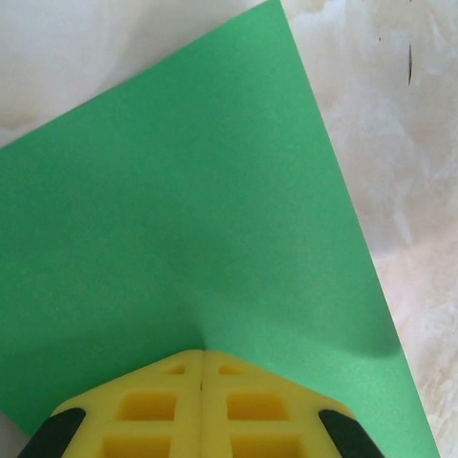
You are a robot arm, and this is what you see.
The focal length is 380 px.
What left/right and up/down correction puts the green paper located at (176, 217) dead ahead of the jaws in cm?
Translate 0.6 cm left and 3.9 cm up.
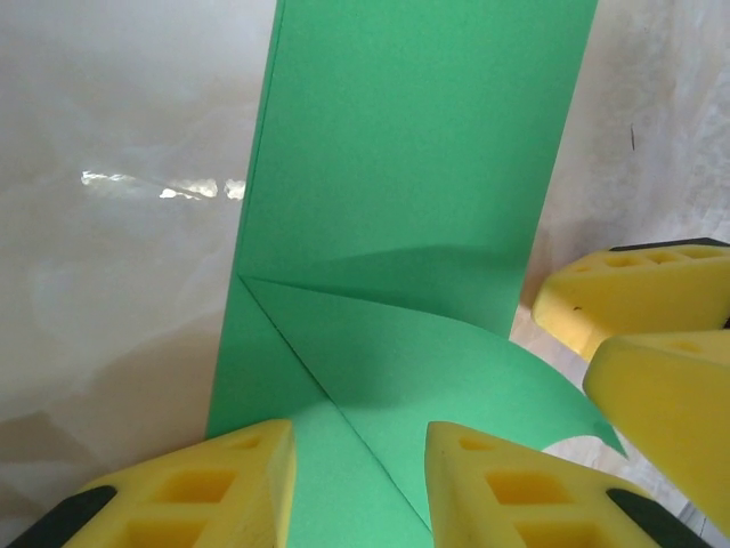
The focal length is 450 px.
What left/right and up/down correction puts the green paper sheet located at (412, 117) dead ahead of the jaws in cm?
Translate 1.1 cm right and 6.1 cm up.
